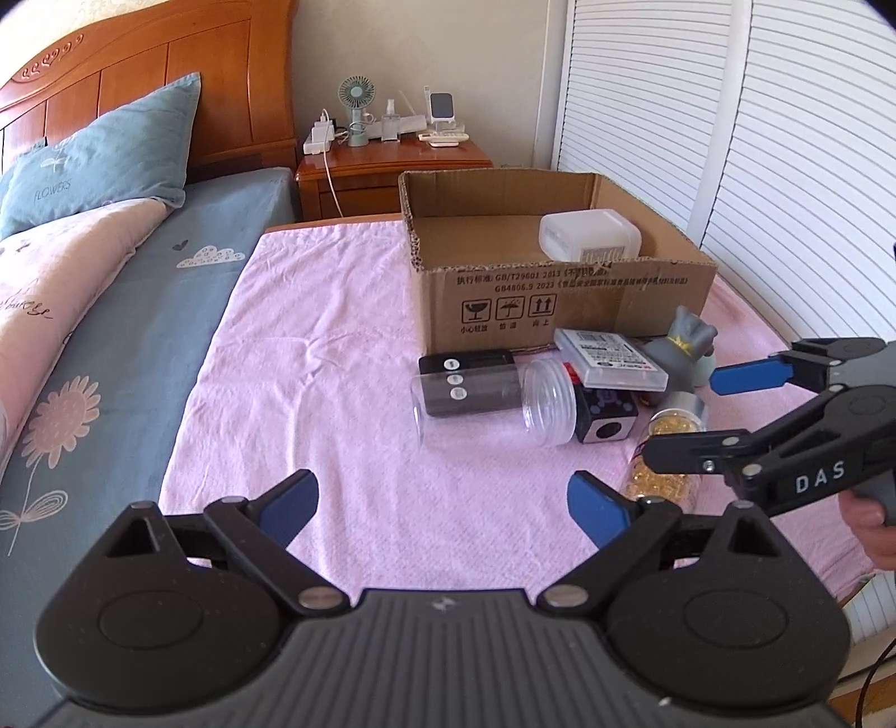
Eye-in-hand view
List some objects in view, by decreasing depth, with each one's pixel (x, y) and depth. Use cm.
1. white power strip: [417, 123]; 105.9 cm
2. white power strip: [321, 137]; 95.3 cm
3. wooden nightstand: [365, 178]; 89.3 cm
4. white plastic container: [597, 236]; 34.9 cm
5. black box: [454, 384]; 28.2 cm
6. cardboard box: [483, 279]; 26.5 cm
7. gray figurine: [689, 339]; 25.6 cm
8. clear plastic case: [601, 360]; 23.9 cm
9. glass spice bottle: [680, 412]; 22.4 cm

